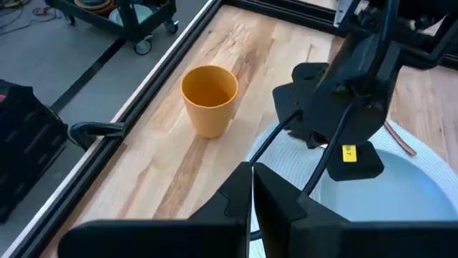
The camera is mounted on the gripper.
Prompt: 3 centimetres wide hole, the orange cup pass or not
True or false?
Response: False

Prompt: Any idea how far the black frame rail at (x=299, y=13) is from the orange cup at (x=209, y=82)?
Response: 37.9 centimetres

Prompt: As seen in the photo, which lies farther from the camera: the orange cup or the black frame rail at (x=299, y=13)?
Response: The black frame rail

